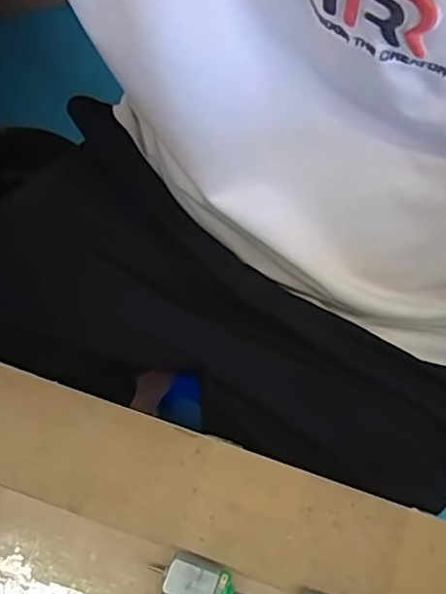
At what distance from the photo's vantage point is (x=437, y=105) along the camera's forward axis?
27.0 centimetres

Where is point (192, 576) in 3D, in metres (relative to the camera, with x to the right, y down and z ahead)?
(-0.012, 0.110, 0.213)

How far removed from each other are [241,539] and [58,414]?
9.8 centimetres

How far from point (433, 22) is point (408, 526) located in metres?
0.194

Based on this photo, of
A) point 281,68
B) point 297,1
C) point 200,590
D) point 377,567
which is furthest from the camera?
point 281,68

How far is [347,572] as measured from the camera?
0.231 meters

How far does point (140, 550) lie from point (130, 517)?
0.047 ft

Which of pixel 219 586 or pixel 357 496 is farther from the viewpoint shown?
pixel 357 496

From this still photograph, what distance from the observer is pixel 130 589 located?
221 millimetres

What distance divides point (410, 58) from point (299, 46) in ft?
0.176

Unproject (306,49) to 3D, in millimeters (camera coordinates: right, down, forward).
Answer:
(36, -108, 278)

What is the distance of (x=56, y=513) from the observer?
0.233 m

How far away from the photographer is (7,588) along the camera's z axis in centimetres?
21.8

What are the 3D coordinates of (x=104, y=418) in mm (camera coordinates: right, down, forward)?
(-53, 55, 253)

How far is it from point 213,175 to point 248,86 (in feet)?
0.158

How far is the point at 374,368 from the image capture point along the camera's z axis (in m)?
0.420

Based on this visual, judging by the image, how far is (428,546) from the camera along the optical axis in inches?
9.33

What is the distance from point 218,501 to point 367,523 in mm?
65

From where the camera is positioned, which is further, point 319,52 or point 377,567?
point 319,52

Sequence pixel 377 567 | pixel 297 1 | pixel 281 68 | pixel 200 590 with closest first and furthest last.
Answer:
pixel 200 590, pixel 377 567, pixel 297 1, pixel 281 68

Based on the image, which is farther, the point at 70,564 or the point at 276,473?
the point at 276,473

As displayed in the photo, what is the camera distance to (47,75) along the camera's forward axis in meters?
1.191

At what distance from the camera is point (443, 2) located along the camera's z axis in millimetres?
212
